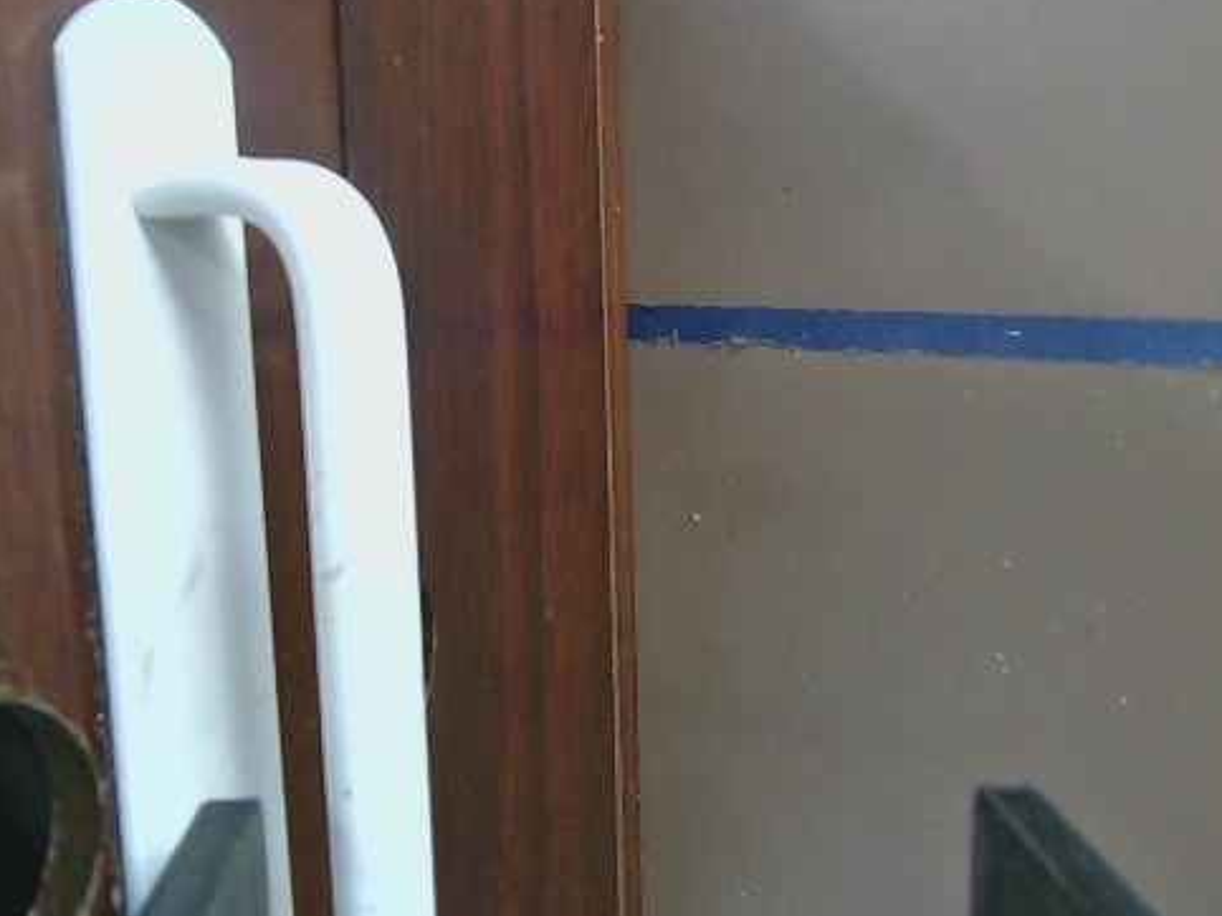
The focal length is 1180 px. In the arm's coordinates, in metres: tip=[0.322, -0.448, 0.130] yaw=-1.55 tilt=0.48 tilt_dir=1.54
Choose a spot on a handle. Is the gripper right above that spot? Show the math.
Handle: pixel (160, 188)
Spot straight below the gripper: (843, 588)
Offset right in the picture: about -0.042 m
Offset up in the picture: about 0.085 m
Picture right, in the arm's axes = (cos(yaw), sin(yaw)) = (cos(-1.55), sin(-1.55)) = (0.021, -1.000)
Picture up, in the arm's axes = (-sin(yaw), cos(yaw)) = (1.000, 0.021)
Move = offset right * picture right + offset up * picture up = -0.042 * (0.021, -1.000) + 0.085 * (1.000, 0.021) = (0.084, 0.044) m
New position = tip + move = (0.322, -0.448) + (0.084, 0.044) = (0.406, -0.404) m
Distance to move = sqrt(0.084^2 + 0.044^2) = 0.095 m
Lined up (within 0.02 m)? 0.095 >= 0.02, so no
